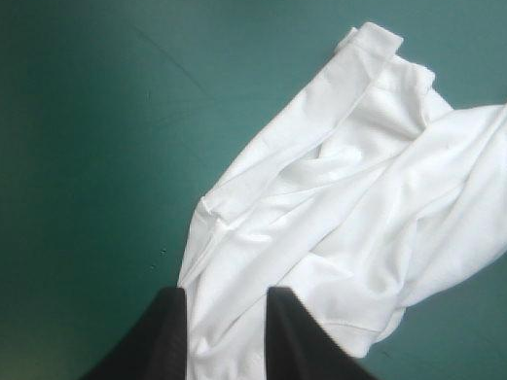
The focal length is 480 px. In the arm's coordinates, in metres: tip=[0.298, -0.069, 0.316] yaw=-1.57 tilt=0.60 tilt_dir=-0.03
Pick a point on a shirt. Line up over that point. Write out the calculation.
Shirt: pixel (347, 209)
Where the gripper would land: (223, 315)
Error right in the image ≈ 0.094 m
Error up in the image ≈ 0.075 m
Image right, in the arm's axes = (cos(yaw), sin(yaw)) = (cos(-1.57), sin(-1.57)) = (0.001, -1.000)
Image up, in the arm's axes = (-sin(yaw), cos(yaw)) = (1.000, 0.001)
Move = error right × image right + error up × image up = 0.094 × (0.001, -1.000) + 0.075 × (1.000, 0.001) = (0.075, -0.094) m
Goal = tip + move = (0.298, -0.069) + (0.075, -0.094) = (0.373, -0.163) m
Length of the move = √(0.075² + (-0.094)²) = 0.120 m
Lined up before the move (within 0.02 m)? 0.120 ≥ 0.02, so no
